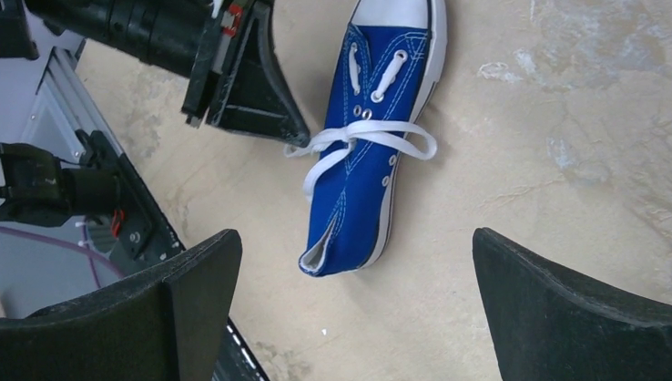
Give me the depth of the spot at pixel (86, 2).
10.0 in.
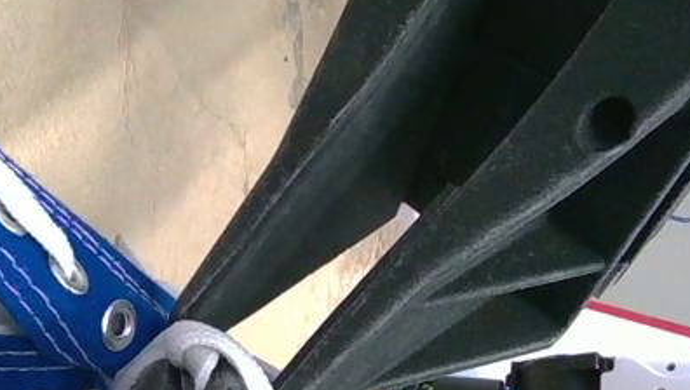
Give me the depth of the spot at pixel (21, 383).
4.8 in.
